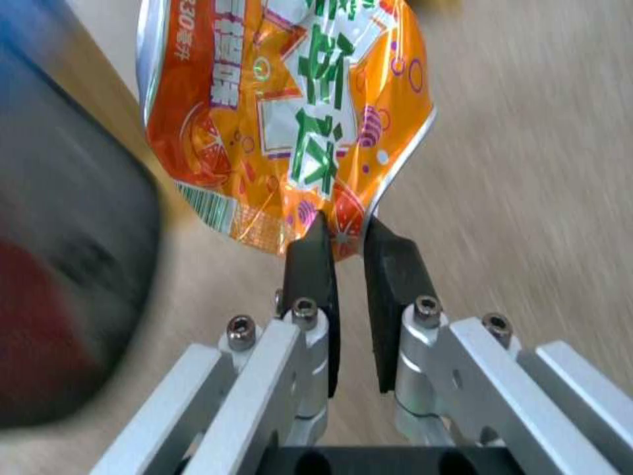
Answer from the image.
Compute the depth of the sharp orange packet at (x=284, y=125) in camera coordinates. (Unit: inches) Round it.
~5 in

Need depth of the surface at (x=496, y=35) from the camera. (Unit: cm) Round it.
~32 cm

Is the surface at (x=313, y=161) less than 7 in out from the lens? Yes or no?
yes

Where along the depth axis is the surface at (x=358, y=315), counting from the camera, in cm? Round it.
~24 cm

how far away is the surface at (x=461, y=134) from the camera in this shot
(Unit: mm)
~275 mm

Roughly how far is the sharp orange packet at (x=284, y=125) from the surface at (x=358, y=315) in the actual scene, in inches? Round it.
~6 in

